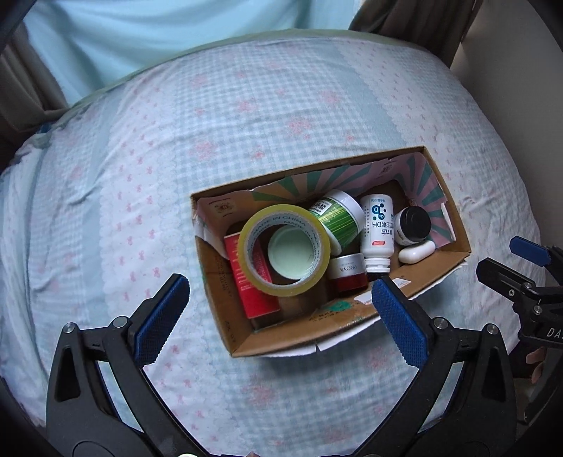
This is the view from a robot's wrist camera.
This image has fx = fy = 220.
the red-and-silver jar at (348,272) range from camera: 9.6 inches.
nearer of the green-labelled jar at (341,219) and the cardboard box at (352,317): The cardboard box.
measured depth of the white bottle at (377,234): 10.3 inches.
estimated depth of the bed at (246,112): 14.5 inches.
